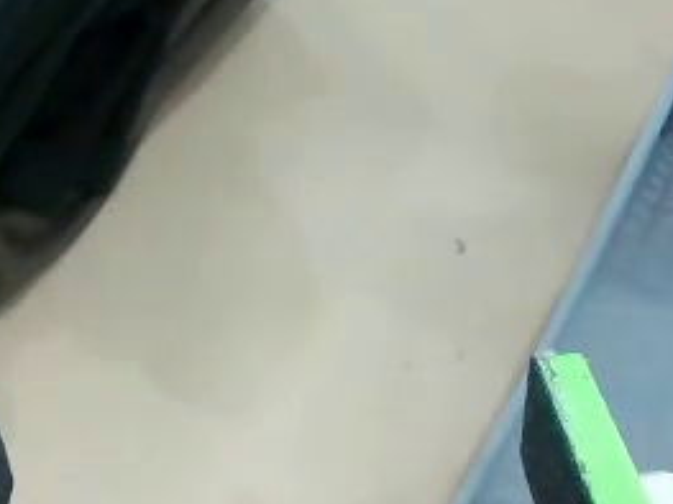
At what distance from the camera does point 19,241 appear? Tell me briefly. From the viewpoint of this photo, point 19,241 is 17.7 inches away.
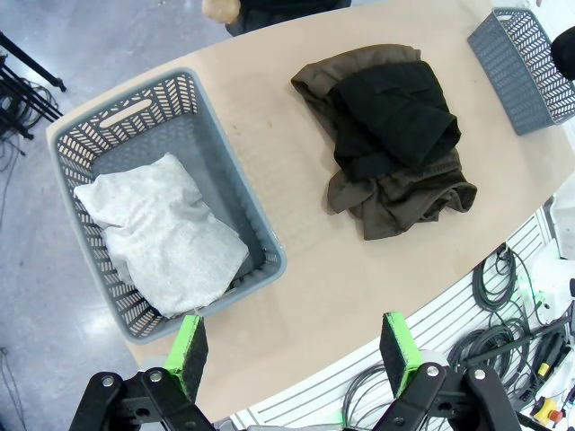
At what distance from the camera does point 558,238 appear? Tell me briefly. From the viewpoint of this photo, point 558,238 is 62.6 inches away.
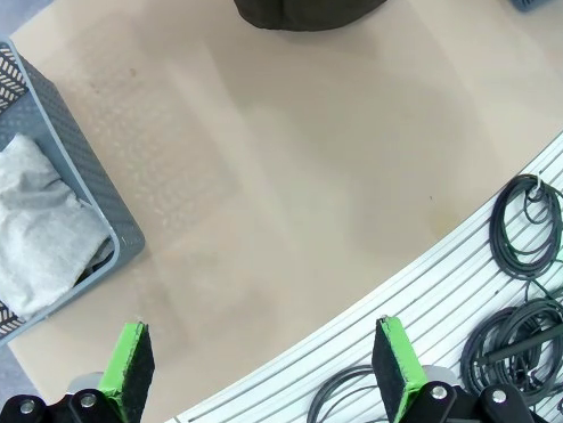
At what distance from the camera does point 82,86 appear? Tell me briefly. From the viewpoint of this photo, point 82,86 is 19.4 inches away.
